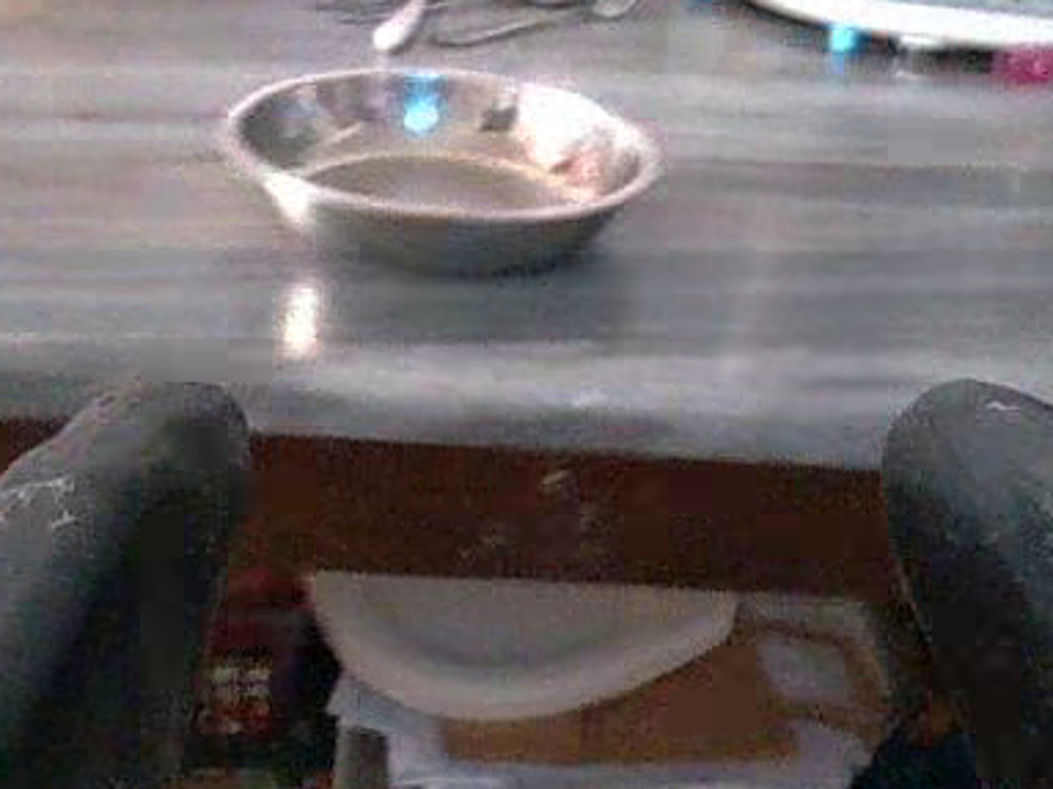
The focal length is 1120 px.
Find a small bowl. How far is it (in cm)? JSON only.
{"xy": [441, 163], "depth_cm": 39.8}
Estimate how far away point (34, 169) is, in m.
0.39
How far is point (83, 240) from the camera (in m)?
0.34
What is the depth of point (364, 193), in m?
0.38
